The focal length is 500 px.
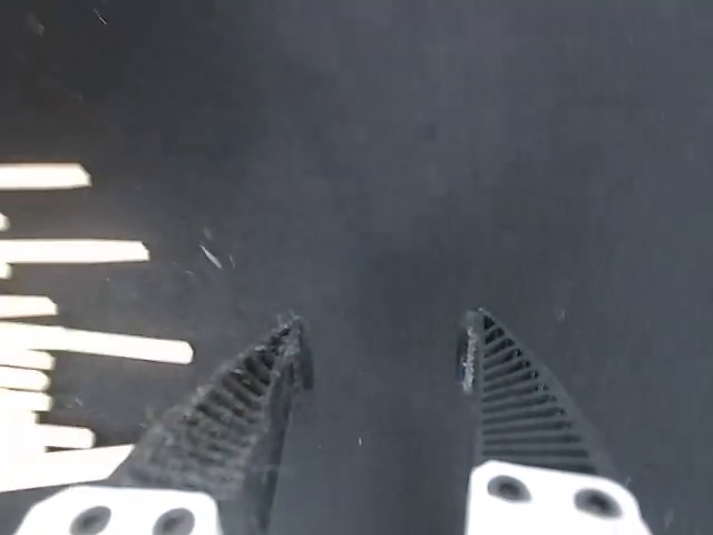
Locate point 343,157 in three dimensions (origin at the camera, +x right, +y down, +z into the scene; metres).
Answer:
(-0.002, -0.038, 0.186)

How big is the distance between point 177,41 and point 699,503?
0.866 feet

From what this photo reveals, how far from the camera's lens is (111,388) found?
0.558 ft

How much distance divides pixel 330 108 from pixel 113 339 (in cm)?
11.1

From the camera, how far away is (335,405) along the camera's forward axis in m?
0.181

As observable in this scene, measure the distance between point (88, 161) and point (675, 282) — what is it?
0.224 metres

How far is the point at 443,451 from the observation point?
18.5 centimetres

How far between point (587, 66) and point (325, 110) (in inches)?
4.19

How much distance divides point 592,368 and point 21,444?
7.97 inches

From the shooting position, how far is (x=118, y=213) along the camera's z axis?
174mm

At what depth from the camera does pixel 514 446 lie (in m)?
0.086

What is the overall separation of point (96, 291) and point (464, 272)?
0.130 m

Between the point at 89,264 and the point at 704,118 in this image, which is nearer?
the point at 89,264

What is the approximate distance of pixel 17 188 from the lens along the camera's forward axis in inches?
6.70

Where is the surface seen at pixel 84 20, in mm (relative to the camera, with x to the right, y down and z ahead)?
(-93, -84, 177)

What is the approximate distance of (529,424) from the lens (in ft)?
0.293

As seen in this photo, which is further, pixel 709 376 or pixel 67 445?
pixel 709 376

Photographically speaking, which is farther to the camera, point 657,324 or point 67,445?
point 657,324

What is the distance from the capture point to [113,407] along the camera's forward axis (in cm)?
17.0

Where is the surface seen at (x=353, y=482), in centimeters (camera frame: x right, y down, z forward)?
(0.1, 7.9, 18.0)

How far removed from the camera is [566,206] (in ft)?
0.647
